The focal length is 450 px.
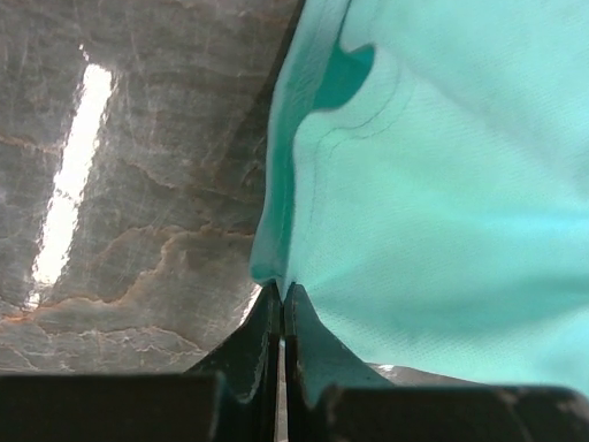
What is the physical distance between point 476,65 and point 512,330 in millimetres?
119

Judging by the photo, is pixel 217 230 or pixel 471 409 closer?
pixel 471 409

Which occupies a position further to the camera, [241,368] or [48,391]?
[241,368]

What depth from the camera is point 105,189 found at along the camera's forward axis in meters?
0.163

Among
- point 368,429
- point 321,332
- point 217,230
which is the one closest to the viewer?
point 368,429

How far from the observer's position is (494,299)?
207 millimetres

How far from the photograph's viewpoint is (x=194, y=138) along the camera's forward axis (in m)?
0.166

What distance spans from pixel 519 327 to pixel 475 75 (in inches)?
4.54

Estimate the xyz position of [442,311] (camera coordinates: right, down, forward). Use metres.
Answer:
(0.066, 0.041, 0.201)

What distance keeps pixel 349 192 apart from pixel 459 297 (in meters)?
0.074

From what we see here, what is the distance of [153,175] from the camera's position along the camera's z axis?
0.544ft

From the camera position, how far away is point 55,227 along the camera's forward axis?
0.162m

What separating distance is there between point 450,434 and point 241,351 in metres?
0.063

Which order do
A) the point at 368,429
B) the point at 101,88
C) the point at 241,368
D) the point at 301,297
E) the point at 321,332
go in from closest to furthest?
the point at 368,429
the point at 241,368
the point at 321,332
the point at 301,297
the point at 101,88

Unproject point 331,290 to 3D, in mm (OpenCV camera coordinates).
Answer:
(15, 29, 186)

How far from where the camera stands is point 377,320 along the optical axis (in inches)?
7.59

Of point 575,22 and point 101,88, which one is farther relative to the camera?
point 575,22

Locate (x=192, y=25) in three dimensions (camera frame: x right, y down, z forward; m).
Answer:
(-0.035, -0.067, 0.156)

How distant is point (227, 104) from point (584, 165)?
157 millimetres

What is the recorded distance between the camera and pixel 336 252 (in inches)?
7.20

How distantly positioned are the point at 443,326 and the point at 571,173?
87 millimetres

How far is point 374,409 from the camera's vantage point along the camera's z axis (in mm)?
32

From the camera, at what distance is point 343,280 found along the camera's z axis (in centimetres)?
18.7
